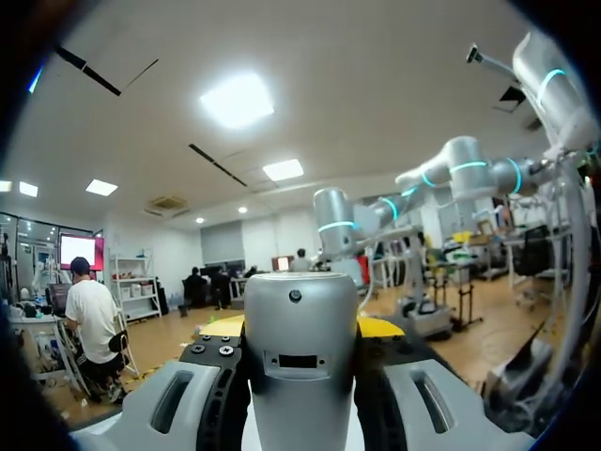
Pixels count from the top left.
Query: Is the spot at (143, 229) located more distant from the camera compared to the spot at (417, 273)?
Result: Yes.
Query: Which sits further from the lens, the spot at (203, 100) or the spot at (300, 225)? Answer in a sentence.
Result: In terms of distance to the camera, between the spot at (300, 225) and the spot at (203, 100) the larger belongs to the spot at (300, 225).
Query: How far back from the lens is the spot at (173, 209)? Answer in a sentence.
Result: As far as I can tell, the spot at (173, 209) is 4.09 m from the camera.
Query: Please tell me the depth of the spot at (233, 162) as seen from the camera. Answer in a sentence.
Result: Relative to the camera, the spot at (233, 162) sits at a depth of 2.78 m.
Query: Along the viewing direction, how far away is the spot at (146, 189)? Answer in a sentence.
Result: The spot at (146, 189) sits 2.76 m from the camera.
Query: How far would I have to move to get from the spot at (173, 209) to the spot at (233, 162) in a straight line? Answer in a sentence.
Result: The Euclidean distance from the spot at (173, 209) to the spot at (233, 162) measures 2.55 m.
